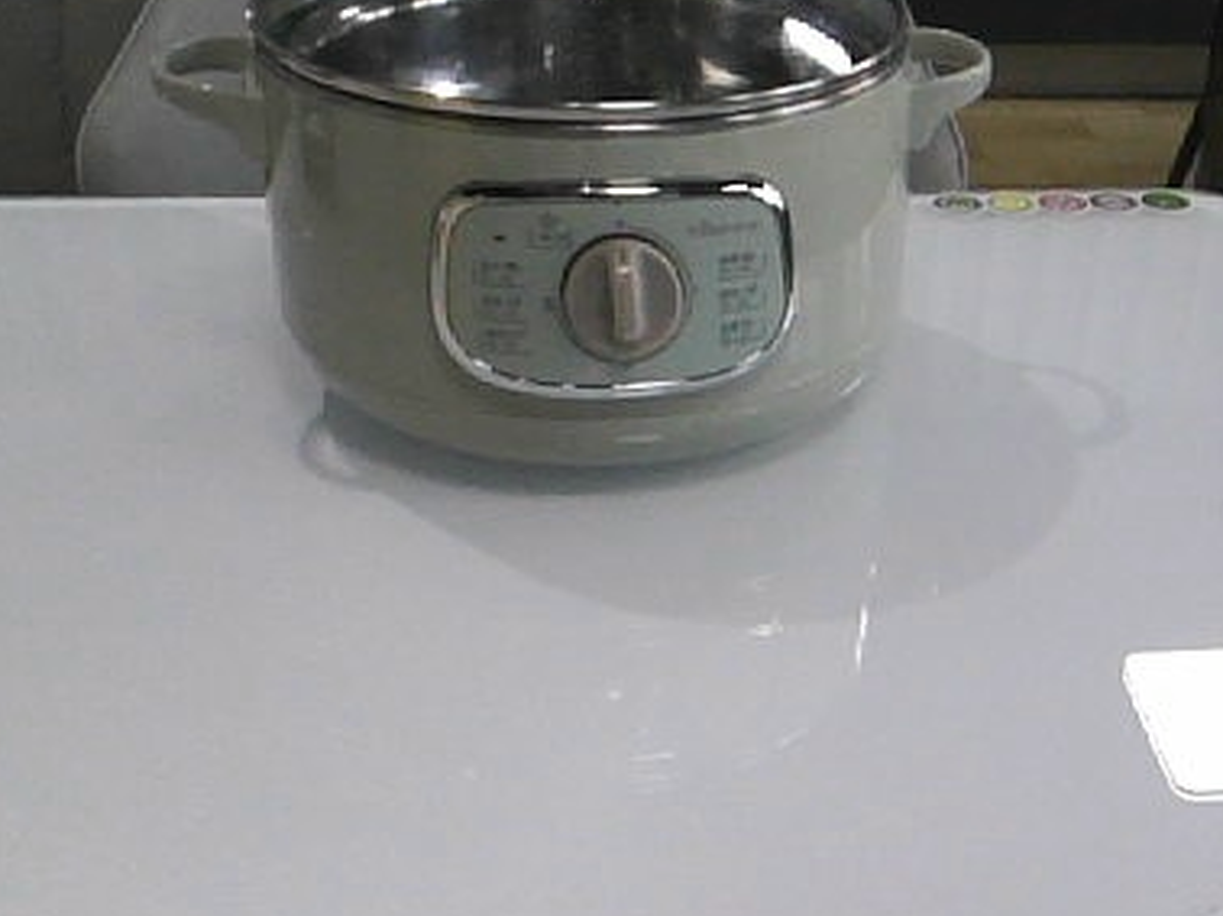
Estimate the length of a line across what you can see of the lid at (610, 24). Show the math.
Physical size ≈ 23.1 cm
Edge pixels: (254, 33), (904, 18)
Apparent size = √((904 - 254)² + (33 - 18)²) = 650 px
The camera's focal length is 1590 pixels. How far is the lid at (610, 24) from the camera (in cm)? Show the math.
Distance = focal length · physical size / apparent size = 1590 · 23.1 / 650 = 56.5 cm
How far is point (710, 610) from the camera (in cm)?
53.4
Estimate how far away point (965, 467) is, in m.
0.62
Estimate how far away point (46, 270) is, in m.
0.73
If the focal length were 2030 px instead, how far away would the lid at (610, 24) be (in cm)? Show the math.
Distance = focal length · physical size / apparent size = 2030 · 23.1 / 650 = 72.1 cm
